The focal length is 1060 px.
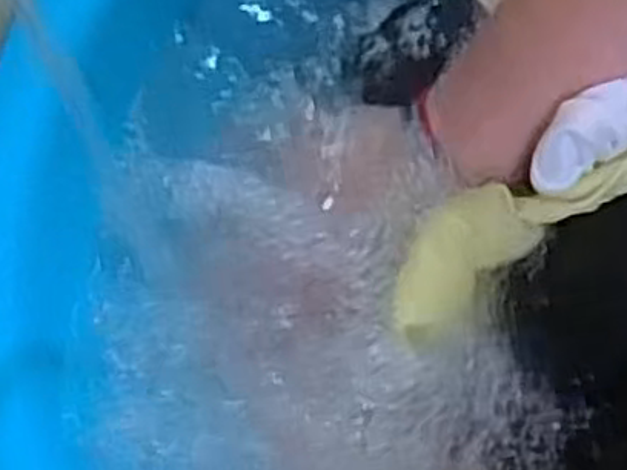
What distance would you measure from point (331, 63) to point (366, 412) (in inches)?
6.04

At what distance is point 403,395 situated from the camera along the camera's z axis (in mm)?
365

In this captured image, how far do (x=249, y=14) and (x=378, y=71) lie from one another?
58 mm

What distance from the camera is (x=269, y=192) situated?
0.408m

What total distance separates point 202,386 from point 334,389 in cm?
4.7

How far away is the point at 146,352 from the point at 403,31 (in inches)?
6.65

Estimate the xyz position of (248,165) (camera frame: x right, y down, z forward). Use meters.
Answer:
(-0.025, -0.027, 0.415)

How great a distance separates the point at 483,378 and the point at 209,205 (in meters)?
0.121

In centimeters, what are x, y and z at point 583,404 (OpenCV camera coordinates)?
(9.7, 6.1, 37.3)

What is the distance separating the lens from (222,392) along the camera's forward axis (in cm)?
37.1

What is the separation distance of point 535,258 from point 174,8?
0.576 feet

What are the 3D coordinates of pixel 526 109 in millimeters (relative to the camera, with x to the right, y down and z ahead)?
(79, -46, 390)

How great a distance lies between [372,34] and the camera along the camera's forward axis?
1.448 feet

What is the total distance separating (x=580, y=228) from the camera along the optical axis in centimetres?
40.4

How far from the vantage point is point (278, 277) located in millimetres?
392

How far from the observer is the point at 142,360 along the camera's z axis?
37.4cm

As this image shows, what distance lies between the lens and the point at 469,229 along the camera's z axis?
393 millimetres

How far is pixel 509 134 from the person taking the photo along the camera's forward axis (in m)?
0.401
